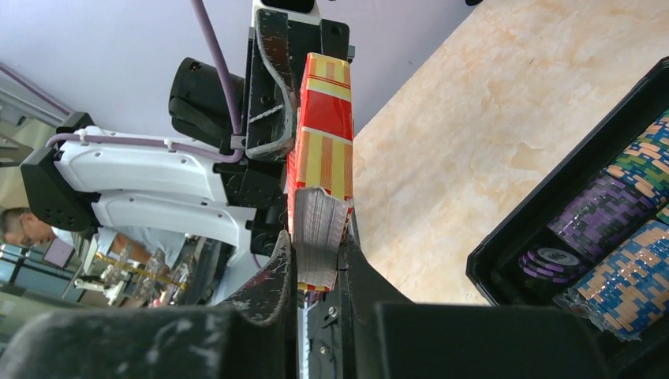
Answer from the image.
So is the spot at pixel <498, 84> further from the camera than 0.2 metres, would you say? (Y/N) Y
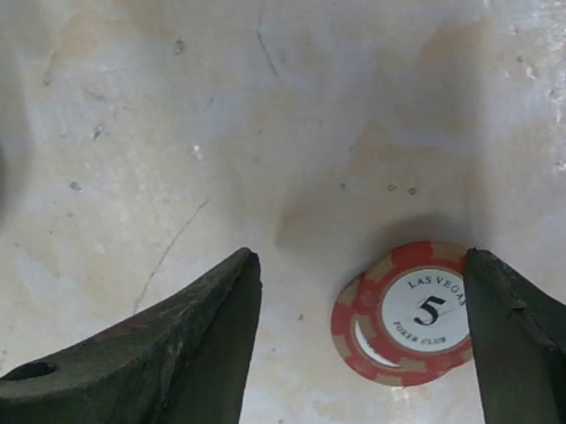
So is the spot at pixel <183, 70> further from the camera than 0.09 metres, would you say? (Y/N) Y
